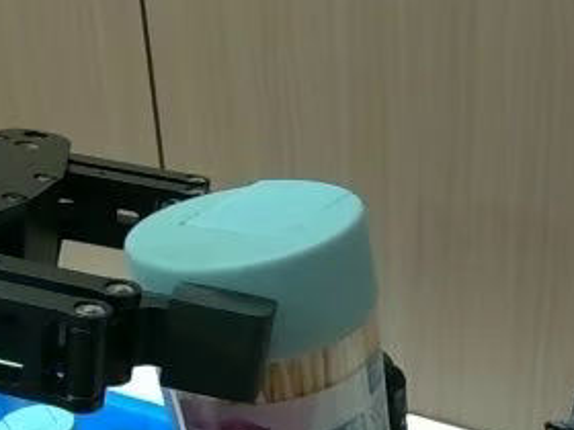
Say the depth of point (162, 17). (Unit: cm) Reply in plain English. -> Along the camera's viewing axis, point (162, 17) is 65.2 cm out.
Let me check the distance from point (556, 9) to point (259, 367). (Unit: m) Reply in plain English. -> Point (259, 367) lies at a distance from point (556, 9) of about 0.408 m.
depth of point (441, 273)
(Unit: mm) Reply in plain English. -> The depth of point (441, 273) is 584 mm.
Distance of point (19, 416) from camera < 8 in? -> Nope.
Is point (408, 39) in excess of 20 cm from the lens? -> Yep.
